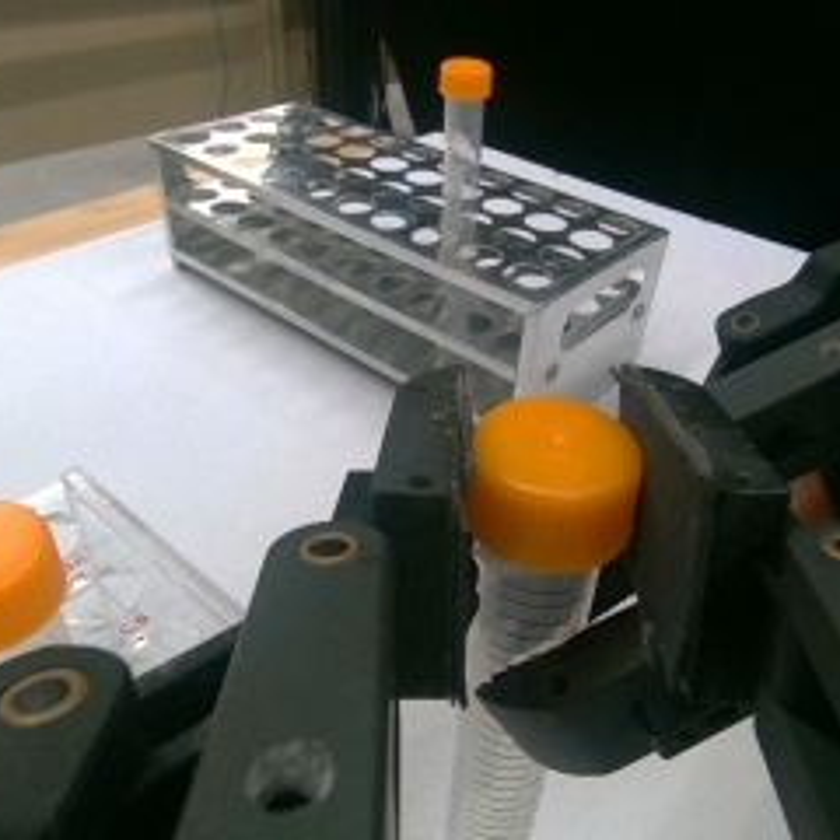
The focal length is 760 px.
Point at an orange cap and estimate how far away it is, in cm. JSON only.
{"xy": [554, 481], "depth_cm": 8.8}
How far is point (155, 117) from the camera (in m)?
1.601
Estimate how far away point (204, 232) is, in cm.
39.7
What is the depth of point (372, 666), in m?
0.057
